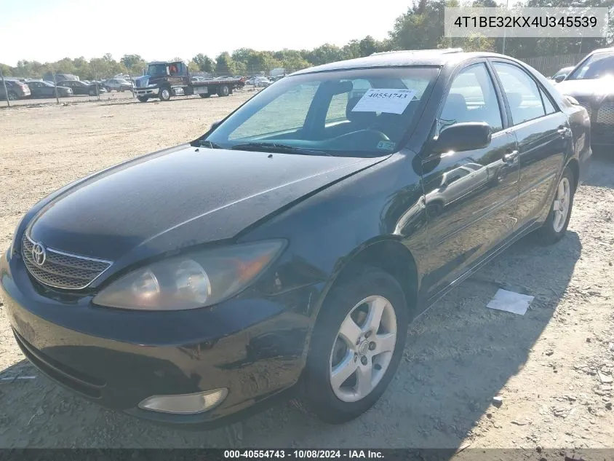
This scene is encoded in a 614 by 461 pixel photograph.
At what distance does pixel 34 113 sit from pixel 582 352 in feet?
80.4

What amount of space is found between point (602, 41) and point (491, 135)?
56.2 m

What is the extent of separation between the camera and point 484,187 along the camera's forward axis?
2888mm

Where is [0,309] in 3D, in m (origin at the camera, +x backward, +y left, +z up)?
(-3.37, 2.16, -0.55)

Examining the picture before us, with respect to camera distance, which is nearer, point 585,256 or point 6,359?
point 6,359

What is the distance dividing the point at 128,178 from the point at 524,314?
2.64 m

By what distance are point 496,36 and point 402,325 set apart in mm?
50240

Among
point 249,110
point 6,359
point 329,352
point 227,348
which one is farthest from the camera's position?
point 249,110

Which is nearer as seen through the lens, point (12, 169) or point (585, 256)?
point (585, 256)

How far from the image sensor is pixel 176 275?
1.74 m

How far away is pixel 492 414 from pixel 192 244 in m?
1.65

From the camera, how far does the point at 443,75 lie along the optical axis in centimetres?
282

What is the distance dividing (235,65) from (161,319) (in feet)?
236

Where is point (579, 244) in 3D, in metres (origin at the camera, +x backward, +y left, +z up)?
(-4.37, -2.49, -0.13)

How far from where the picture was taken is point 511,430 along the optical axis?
2208 millimetres

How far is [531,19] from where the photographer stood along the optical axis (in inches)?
1729

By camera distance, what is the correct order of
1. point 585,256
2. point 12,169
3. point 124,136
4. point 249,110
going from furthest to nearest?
point 124,136 → point 12,169 → point 585,256 → point 249,110

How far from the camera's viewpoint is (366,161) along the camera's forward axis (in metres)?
2.38

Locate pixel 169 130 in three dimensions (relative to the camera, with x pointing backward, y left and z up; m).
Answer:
(-13.18, 3.80, 2.74)

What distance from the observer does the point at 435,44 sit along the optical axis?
168ft

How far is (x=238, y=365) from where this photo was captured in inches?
67.3

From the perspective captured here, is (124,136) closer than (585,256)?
No

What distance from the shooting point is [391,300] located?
2293mm
